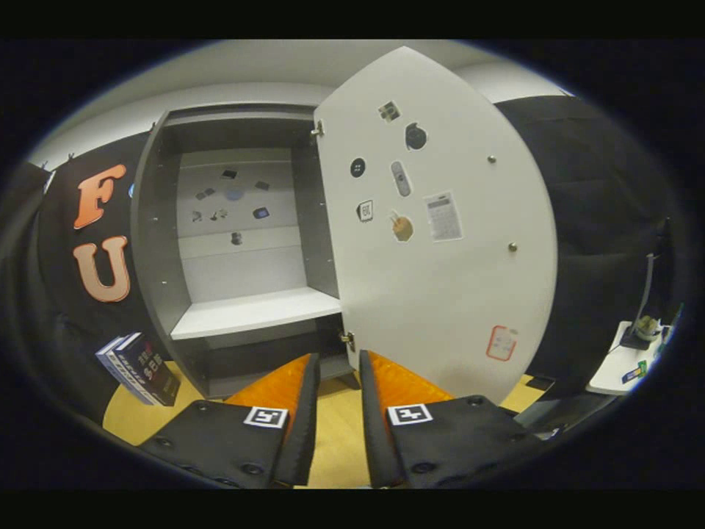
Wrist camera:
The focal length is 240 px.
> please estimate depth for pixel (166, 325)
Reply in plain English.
In this image, the depth of pixel (166, 325) is roughly 0.358 meters.
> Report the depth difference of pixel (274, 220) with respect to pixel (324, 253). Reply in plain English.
The depth of pixel (274, 220) minus the depth of pixel (324, 253) comes out to 0.103 meters.
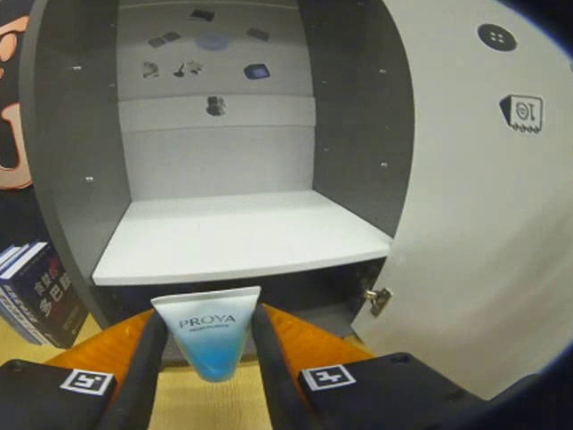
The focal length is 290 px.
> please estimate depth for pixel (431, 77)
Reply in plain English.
In this image, the depth of pixel (431, 77) is roughly 0.261 meters.
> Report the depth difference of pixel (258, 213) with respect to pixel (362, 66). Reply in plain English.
The depth of pixel (258, 213) minus the depth of pixel (362, 66) comes out to 0.116 meters.
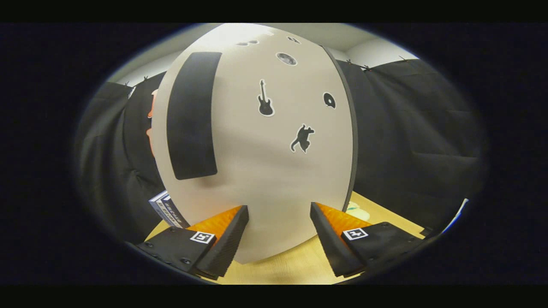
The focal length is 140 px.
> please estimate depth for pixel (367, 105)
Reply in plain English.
In this image, the depth of pixel (367, 105) is roughly 0.680 meters.
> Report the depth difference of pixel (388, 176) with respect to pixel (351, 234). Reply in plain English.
The depth of pixel (388, 176) minus the depth of pixel (351, 234) comes out to 0.635 meters.
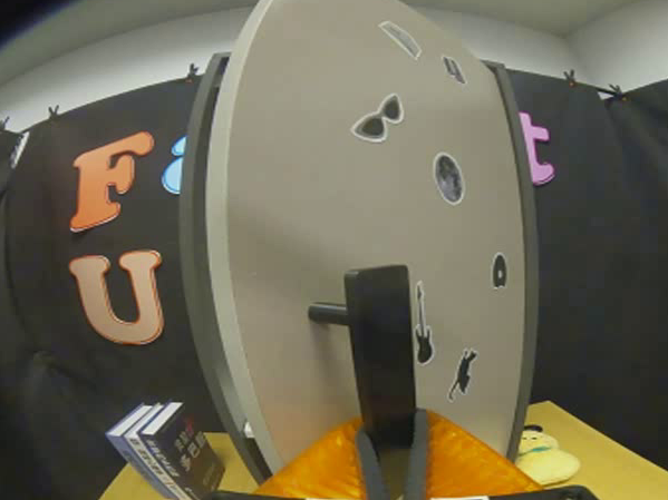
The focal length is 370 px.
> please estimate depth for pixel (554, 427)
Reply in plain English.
In this image, the depth of pixel (554, 427) is roughly 0.666 meters.
